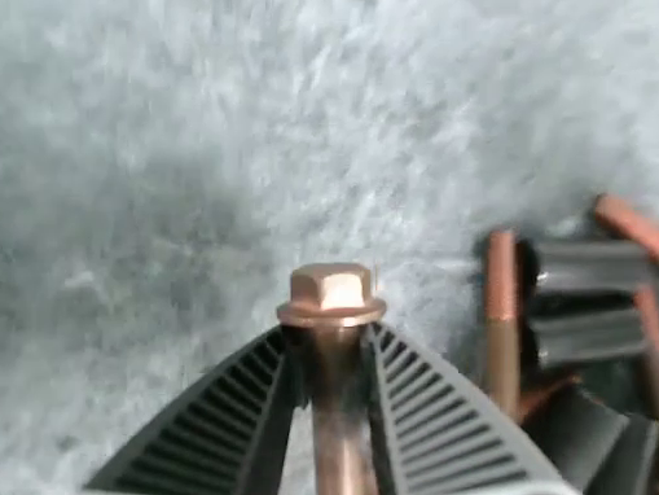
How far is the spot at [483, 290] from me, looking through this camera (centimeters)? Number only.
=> 18.2
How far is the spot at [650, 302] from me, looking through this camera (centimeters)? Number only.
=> 18.2
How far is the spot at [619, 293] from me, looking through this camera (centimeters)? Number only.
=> 17.8
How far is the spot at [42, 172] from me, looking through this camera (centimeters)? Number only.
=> 16.2
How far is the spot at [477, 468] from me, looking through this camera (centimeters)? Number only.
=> 8.7
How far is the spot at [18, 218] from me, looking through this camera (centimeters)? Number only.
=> 15.9
